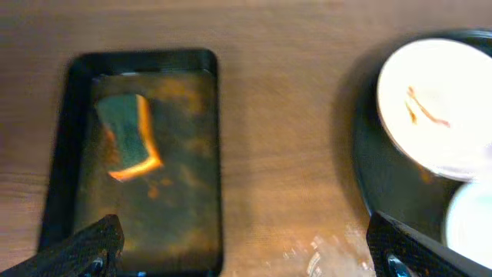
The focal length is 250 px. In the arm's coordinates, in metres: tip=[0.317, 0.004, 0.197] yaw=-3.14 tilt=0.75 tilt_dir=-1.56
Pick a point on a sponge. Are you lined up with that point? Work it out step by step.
Sponge: at (127, 138)
Spot straight below the gripper: (245, 219)
Offset right in the picture ≈ -0.139 m
Offset up in the picture ≈ 0.087 m
Picture right, in the arm's axes = (cos(yaw), sin(yaw)) = (cos(-3.14), sin(-3.14)) = (-1.000, -0.002)
Picture up, in the arm's axes = (-sin(yaw), cos(yaw)) = (0.002, -1.000)
Move = offset right × picture right + offset up × picture up = -0.139 × (-1.000, -0.002) + 0.087 × (0.002, -1.000) = (0.139, -0.087) m
Goal = tip + move = (0.317, 0.004) + (0.139, -0.087) = (0.456, -0.083) m
Distance to move = √(0.139² + (-0.087)²) = 0.164 m
Lined up (within 0.02 m)? 0.164 ≥ 0.02, so no
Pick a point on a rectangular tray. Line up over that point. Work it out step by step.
Rectangular tray: at (215, 154)
Spot straight below the gripper: (245, 219)
Offset right in the picture ≈ -0.039 m
Offset up in the picture ≈ 0.077 m
Picture right, in the arm's axes = (cos(yaw), sin(yaw)) = (cos(-3.14), sin(-3.14)) = (-1.000, -0.002)
Picture up, in the arm's axes = (-sin(yaw), cos(yaw)) = (0.002, -1.000)
Move = offset right × picture right + offset up × picture up = -0.039 × (-1.000, -0.002) + 0.077 × (0.002, -1.000) = (0.039, -0.077) m
Goal = tip + move = (0.317, 0.004) + (0.039, -0.077) = (0.356, -0.073) m
Distance to move = √(0.039² + (-0.077)²) = 0.086 m
Already lined up (within 0.02 m)? 0.086 ≥ 0.02, so no
